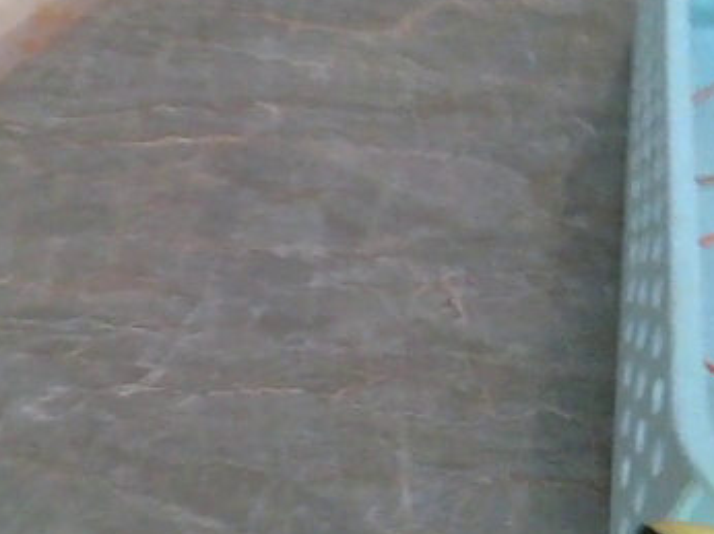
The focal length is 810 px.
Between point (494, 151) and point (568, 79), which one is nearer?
point (494, 151)

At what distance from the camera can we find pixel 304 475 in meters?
0.22

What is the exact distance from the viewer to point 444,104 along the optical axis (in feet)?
1.10

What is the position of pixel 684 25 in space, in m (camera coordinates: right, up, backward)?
(0.083, 0.062, -0.222)

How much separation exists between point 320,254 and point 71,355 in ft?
0.29

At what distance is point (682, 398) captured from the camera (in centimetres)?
14.2

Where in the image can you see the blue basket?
(651,390)

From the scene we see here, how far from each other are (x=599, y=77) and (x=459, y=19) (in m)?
0.07

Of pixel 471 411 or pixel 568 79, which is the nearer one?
pixel 471 411

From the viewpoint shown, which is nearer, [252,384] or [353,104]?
[252,384]

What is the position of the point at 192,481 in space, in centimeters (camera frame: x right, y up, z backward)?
(-4.5, -5.9, -21.8)

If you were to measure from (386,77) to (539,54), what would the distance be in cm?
6.7

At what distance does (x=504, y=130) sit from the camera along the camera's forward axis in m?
0.33

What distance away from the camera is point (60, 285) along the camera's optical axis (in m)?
0.26

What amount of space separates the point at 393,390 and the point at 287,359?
1.29 inches

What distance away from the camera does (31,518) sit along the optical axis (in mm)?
207

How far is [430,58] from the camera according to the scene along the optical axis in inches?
14.09

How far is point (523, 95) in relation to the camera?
0.34 metres
